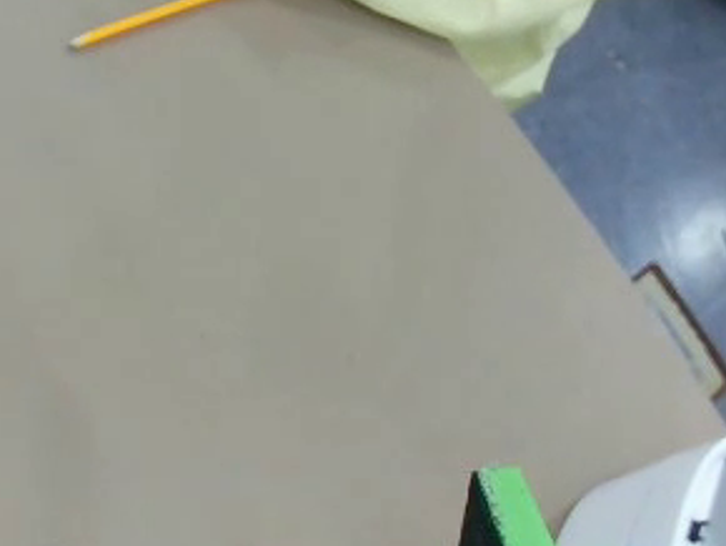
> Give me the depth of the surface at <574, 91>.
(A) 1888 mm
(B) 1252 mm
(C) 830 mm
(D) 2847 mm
A
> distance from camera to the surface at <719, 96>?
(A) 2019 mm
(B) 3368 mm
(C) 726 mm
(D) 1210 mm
A
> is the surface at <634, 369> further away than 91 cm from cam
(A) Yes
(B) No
B
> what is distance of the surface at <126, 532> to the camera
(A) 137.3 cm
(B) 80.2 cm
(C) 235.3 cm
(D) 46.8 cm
D
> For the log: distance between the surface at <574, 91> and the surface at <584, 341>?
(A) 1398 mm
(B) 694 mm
A
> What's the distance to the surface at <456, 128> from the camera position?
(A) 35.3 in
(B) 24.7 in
B
